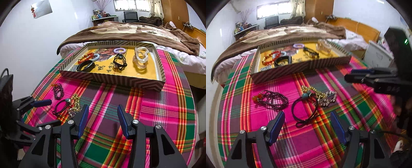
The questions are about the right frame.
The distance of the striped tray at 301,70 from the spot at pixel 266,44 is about 24.8 cm.
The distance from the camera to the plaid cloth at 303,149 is 9.0 cm.
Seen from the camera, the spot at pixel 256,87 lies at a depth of 16.7 cm.
